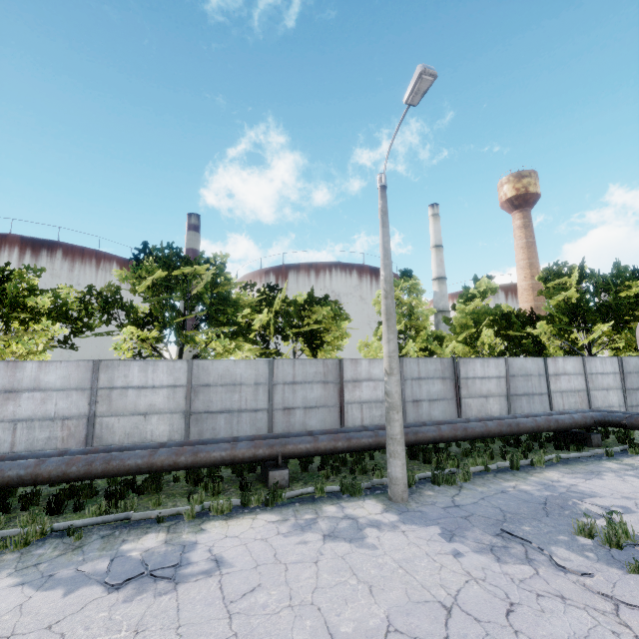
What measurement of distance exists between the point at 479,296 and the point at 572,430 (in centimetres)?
1361

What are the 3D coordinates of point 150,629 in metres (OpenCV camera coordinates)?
(-2.20, 4.03, 4.15)

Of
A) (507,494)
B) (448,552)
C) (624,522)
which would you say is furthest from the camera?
(507,494)

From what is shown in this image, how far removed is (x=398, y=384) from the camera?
838cm

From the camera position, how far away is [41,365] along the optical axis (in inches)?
401

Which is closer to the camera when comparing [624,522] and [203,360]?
[624,522]

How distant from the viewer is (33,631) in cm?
415

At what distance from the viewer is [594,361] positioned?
17984mm

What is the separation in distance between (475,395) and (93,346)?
78.1 meters

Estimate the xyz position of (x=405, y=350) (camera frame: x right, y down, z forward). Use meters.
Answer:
(4.17, 1.52, 15.42)

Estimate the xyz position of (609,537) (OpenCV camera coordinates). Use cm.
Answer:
(526, 396, 579)

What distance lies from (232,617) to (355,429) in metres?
7.10

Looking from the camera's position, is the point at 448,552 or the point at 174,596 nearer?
the point at 174,596

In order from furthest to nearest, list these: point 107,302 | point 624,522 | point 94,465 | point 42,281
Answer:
point 42,281 → point 107,302 → point 94,465 → point 624,522

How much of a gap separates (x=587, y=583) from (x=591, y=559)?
0.93 metres

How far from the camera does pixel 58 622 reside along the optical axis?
14.1ft

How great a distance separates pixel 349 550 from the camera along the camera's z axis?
587 cm

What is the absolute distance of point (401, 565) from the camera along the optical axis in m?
5.40

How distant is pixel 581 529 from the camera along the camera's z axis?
6.20 meters

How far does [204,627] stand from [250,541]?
2109mm

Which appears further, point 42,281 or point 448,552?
point 42,281

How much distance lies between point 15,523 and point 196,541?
177 inches

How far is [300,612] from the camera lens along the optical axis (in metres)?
4.39
